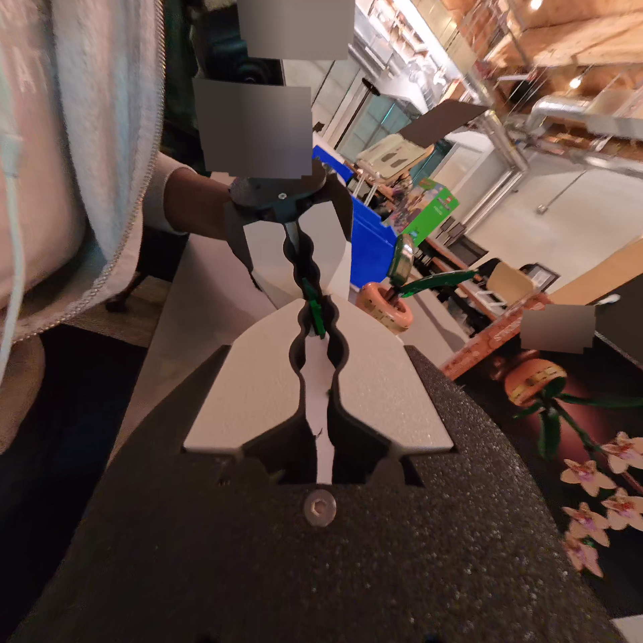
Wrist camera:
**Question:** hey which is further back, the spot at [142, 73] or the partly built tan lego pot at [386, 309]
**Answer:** the partly built tan lego pot at [386, 309]

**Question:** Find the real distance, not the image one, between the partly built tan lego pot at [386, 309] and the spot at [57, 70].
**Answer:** around 30.1 centimeters

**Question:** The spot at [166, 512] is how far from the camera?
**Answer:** around 4.8 centimeters

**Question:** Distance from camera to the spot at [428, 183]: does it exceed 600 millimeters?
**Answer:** yes

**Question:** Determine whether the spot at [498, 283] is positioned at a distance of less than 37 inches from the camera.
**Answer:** no

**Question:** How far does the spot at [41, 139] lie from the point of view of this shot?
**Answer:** around 12.4 centimeters

